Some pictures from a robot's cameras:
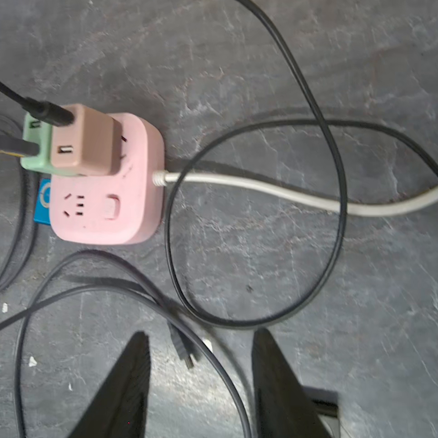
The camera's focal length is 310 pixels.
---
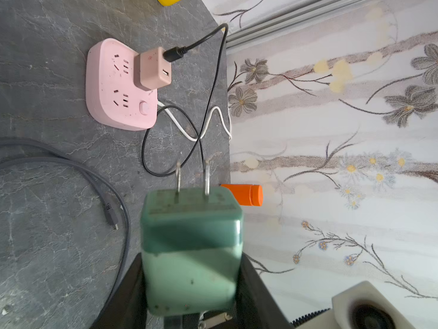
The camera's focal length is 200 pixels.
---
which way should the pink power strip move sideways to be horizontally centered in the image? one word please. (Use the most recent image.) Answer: right
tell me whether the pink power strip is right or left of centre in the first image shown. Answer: left
